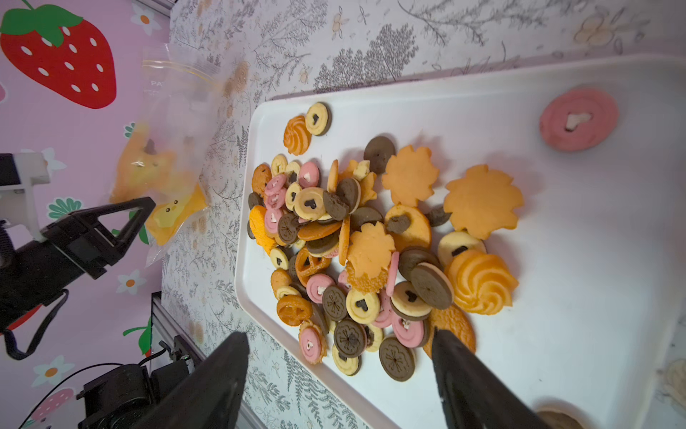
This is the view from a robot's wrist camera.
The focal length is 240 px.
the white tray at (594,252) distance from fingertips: 0.148 m
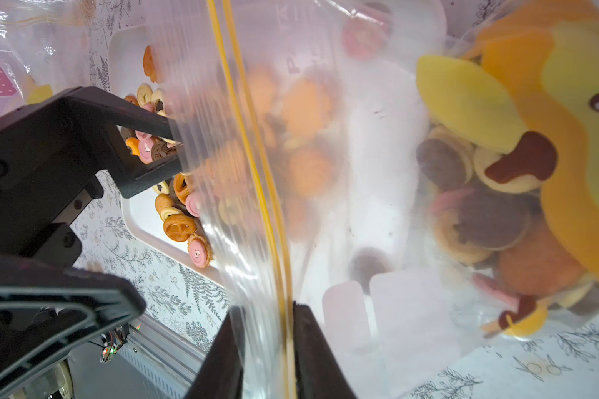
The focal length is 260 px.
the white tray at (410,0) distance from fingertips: 0.191 m
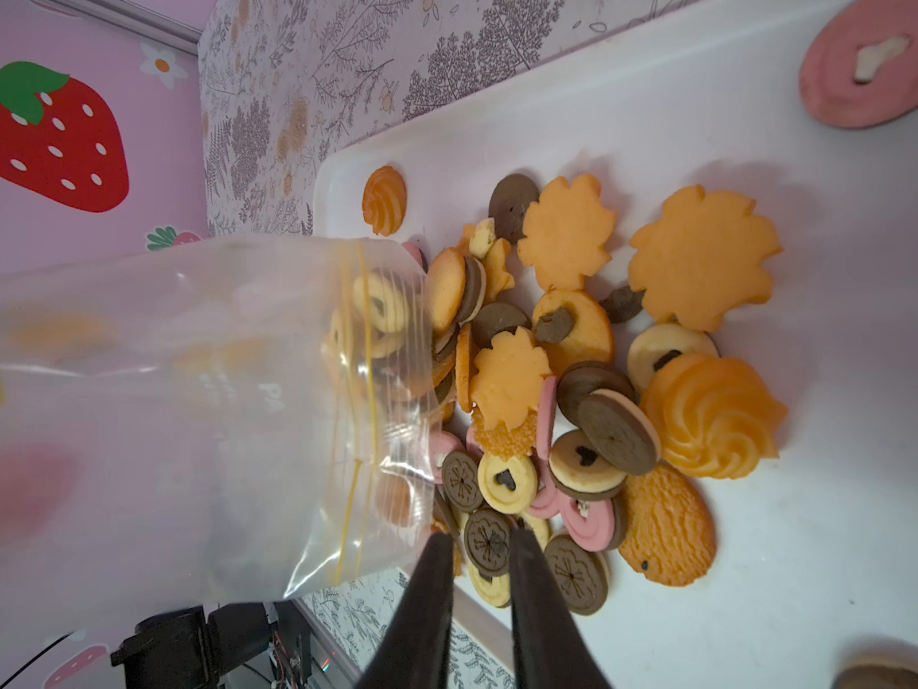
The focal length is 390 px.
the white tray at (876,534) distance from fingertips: 0.116 m
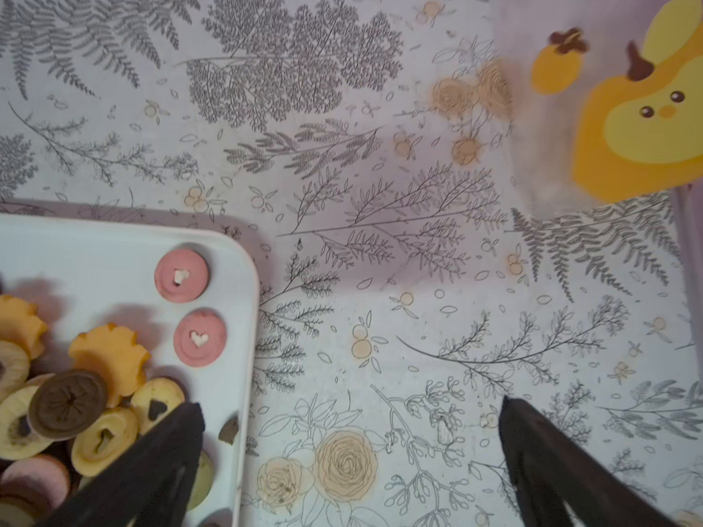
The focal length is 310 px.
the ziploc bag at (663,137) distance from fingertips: 0.197 m
